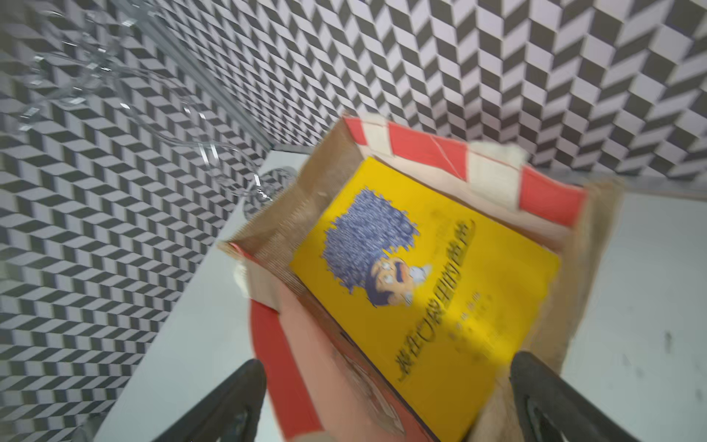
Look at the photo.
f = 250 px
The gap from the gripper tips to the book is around 12 cm.
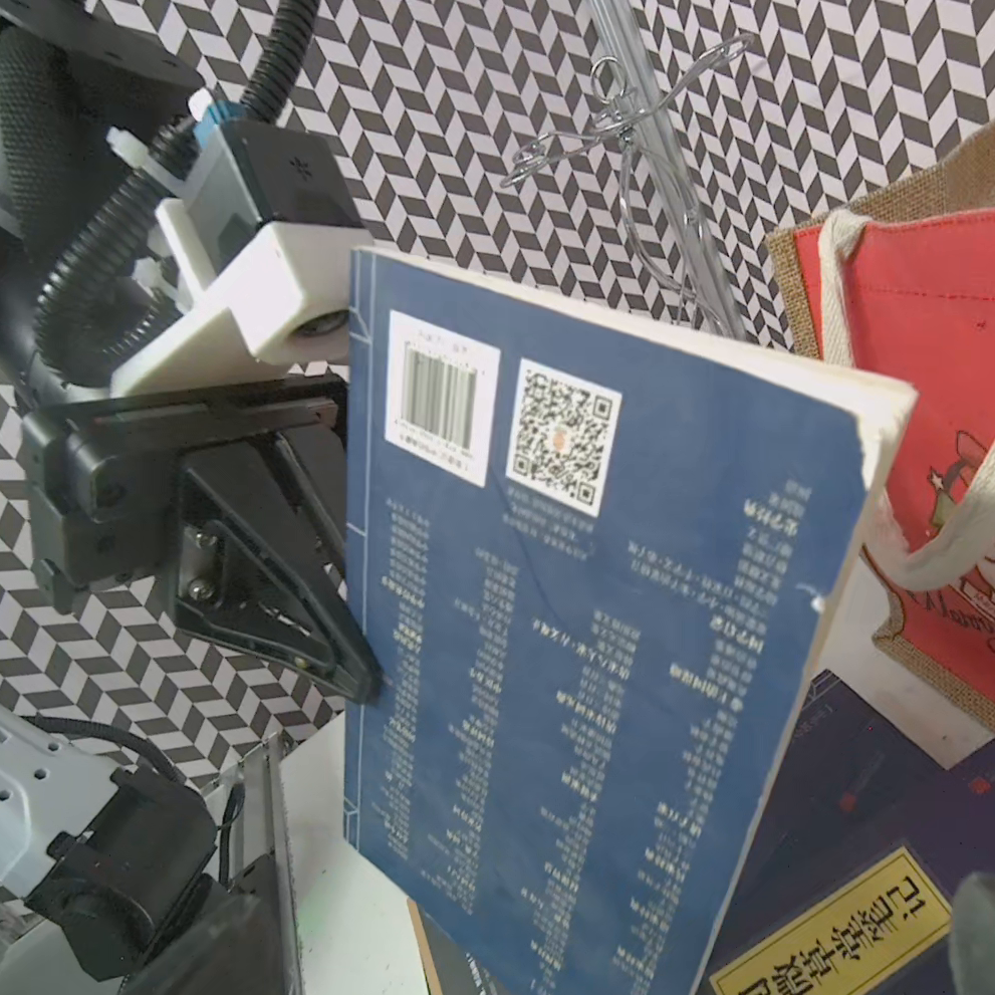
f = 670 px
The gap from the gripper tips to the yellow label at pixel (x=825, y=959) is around 20 cm.
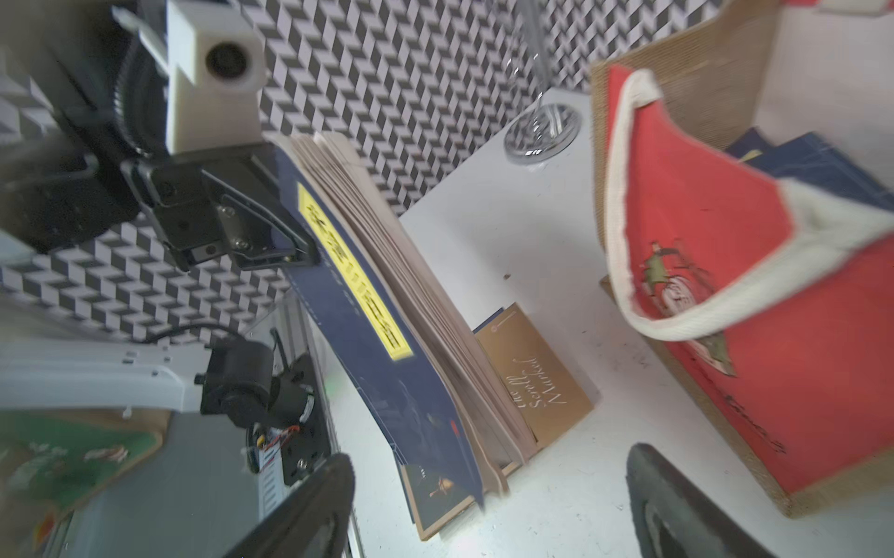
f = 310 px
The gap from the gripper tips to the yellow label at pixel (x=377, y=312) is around 9 cm.
